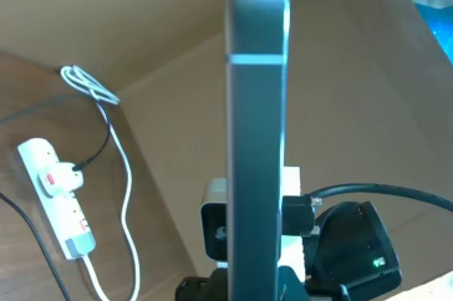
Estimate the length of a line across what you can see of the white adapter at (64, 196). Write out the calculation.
Physical size ≈ 20.4 cm
Endpoints: (39, 138), (89, 253)
Apparent size = √((89 - 39)² + (253 - 138)²) = 125 px
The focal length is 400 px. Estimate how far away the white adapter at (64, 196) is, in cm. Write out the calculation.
Distance from the camera = focal length · physical size / apparent size = 400 · 20.4 / 125 = 65.3 cm
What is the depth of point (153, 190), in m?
1.021
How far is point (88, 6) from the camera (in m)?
0.728
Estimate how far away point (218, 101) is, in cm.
102.8
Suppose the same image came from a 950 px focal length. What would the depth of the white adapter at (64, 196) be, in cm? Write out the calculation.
Distance from the camera = focal length · physical size / apparent size = 950 · 20.4 / 125 = 155.0 cm
